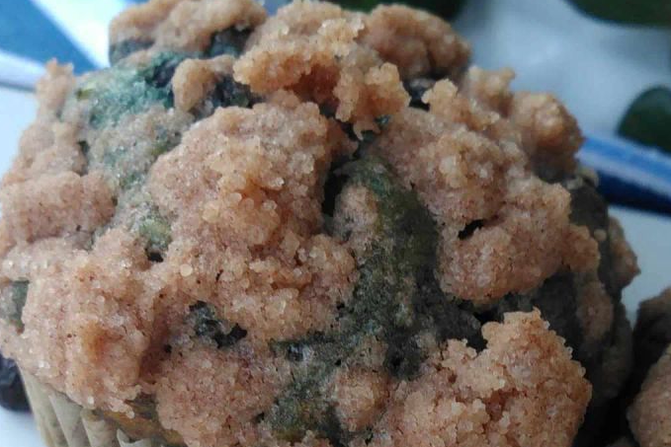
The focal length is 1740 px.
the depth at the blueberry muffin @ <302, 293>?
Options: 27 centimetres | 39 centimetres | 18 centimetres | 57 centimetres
18 centimetres
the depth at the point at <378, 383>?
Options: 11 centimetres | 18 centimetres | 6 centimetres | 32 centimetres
18 centimetres
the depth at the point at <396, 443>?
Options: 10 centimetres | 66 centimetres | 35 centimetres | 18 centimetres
18 centimetres
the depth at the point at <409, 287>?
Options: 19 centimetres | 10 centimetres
19 centimetres
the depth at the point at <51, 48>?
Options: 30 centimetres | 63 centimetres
30 centimetres
